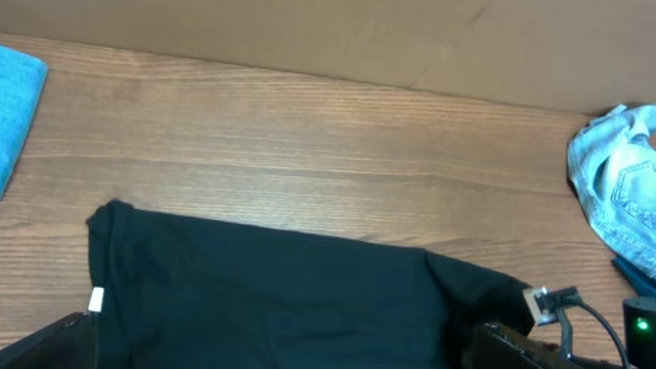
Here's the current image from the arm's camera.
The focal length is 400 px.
Do you need to move left to be aligned with the black garment at (265,321)?
Answer: yes
fingertips to the black garment at (265,321), forward component along the gripper's pointing direction only in cm? Roughly is fine.
Answer: approx. 30 cm
